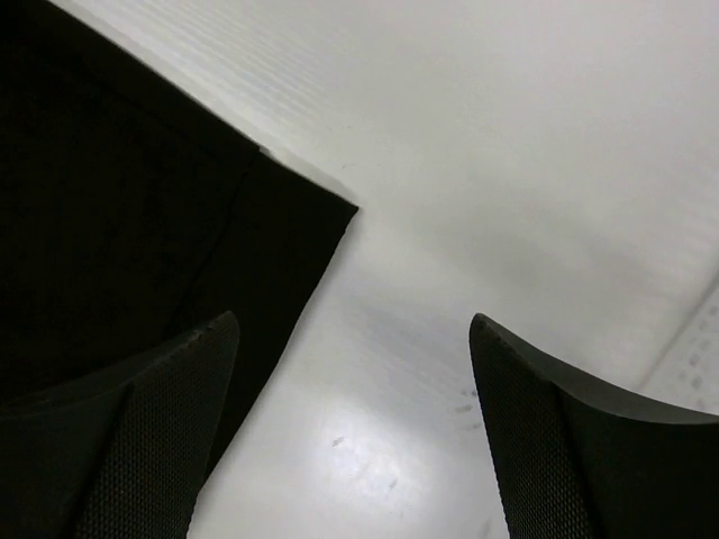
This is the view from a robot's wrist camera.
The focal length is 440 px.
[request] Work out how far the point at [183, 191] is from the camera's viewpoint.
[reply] The depth is 24.1 cm.
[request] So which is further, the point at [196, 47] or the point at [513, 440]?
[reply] Looks like the point at [196, 47].
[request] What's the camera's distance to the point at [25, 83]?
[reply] The point at [25, 83] sits about 22.6 cm away.
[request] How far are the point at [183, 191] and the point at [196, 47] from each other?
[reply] About 7.7 cm.
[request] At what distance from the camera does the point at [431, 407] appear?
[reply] Approximately 27.4 cm.
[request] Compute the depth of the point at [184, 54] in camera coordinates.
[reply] That's 23.3 cm.
